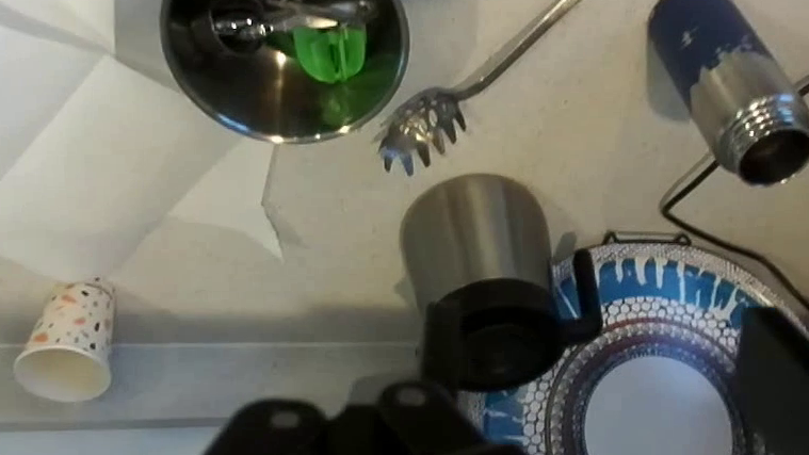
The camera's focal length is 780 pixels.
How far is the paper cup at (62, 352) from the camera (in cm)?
71.4
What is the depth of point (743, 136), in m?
0.46
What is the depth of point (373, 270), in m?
0.73
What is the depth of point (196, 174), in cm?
60.9
